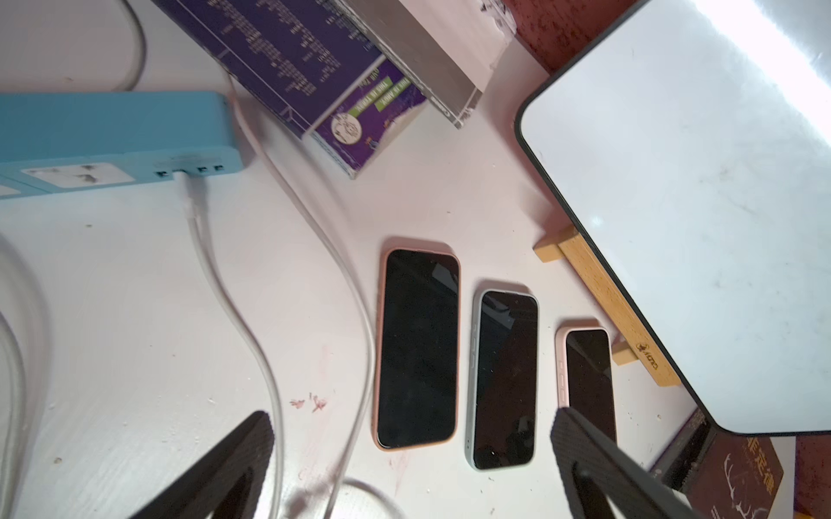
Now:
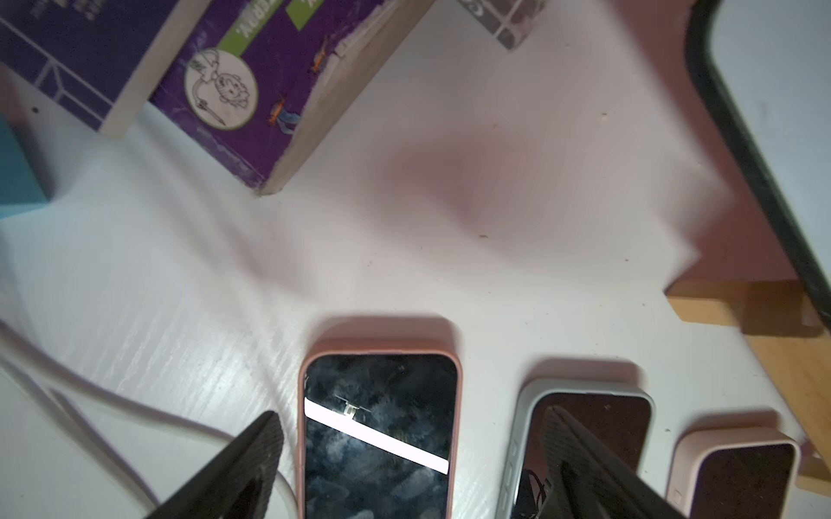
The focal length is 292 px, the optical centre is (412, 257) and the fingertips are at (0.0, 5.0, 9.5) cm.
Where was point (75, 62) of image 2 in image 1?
[297, 108]
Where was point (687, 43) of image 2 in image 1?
[515, 129]
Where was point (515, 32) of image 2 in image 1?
[461, 123]
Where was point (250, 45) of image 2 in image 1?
[360, 114]
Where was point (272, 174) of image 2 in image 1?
[364, 164]
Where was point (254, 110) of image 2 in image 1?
[359, 138]
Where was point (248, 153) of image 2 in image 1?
[354, 155]
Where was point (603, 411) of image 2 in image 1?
[514, 304]
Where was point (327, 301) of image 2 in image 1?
[386, 230]
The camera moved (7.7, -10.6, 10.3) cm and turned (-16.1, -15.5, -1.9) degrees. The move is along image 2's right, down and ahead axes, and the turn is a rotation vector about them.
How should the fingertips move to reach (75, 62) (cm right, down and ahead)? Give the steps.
In image 1: (297, 108)
Lens distortion: small
Without the rotation = (297, 108) rotated by (16.1, 15.5, 1.9) degrees = (374, -3)
Parallax in x = 374 − 75 = 299 px
Pixels from centre = 374 − 412 = -38 px
Depth = (focal length × move right − pixels from centre × move ahead) ÷ parallax = (292 × 7.7 − (-38) × 10.3) ÷ 299 = (2248.4 − (-391.4)) ÷ 299 = 2639.8 ÷ 299 = 8.8 cm
Right of the camera ≈ -10.3 cm
Down from the camera ≈ -5.6 cm
From the fingertips = (right, down, depth) − fingertips = (-10.3, -5.6, 8.8) − (0.0, 5.0, 9.5) = (-10.3, -10.6, -0.7) cm
Between the fingers? no
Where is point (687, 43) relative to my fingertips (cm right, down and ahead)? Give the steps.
In image 1: (515, 129)
Lens distortion: small, but non-square pixels can throw off triangulation
Depth by eye ≈ 8.7 cm
Right of the camera ≈ 8.3 cm
Down from the camera ≈ -6.0 cm
From the fingertips = (right, down, depth) − fingertips = (8.3, -6.0, 8.7) − (0.0, 5.0, 9.5) = (8.3, -11.0, -0.8) cm
Between the fingers? no
